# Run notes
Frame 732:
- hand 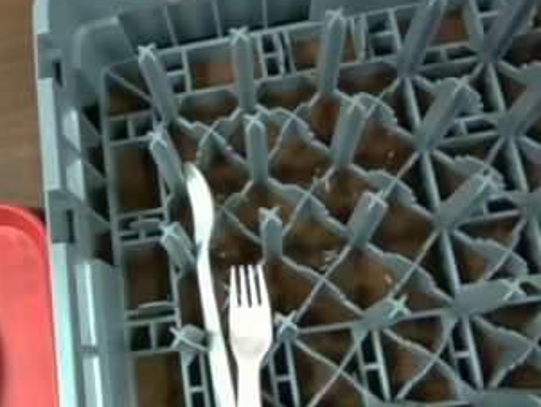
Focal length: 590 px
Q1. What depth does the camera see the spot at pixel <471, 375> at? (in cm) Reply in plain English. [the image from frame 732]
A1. The camera is separated from the spot at pixel <471, 375> by 35cm.

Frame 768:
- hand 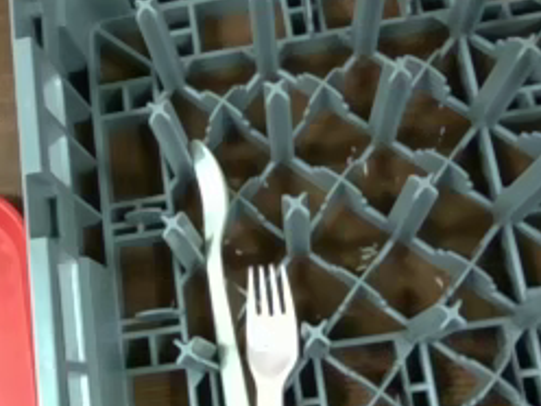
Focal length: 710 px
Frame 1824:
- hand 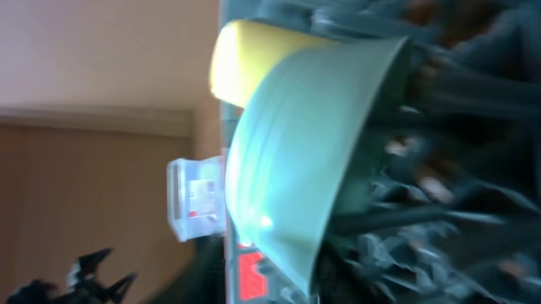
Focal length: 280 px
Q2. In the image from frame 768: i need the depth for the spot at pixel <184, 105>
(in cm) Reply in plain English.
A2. In camera coordinates, the spot at pixel <184, 105> has a depth of 40cm.

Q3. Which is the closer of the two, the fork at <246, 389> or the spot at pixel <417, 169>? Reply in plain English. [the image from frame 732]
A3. From the camera's viewpoint, the closer of the fork at <246, 389> and the spot at pixel <417, 169> is the fork at <246, 389>.

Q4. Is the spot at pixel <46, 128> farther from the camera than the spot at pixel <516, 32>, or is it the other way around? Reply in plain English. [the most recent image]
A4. Of the spot at pixel <46, 128> and the spot at pixel <516, 32>, the one with the larger depth is the spot at pixel <46, 128>.

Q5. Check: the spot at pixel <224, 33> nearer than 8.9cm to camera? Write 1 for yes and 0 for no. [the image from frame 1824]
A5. 0

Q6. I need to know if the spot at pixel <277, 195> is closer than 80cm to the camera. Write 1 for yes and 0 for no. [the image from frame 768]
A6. 1

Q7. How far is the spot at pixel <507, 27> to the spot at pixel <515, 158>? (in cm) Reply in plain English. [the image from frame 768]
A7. The distance separating the spot at pixel <507, 27> and the spot at pixel <515, 158> is roughly 7cm.

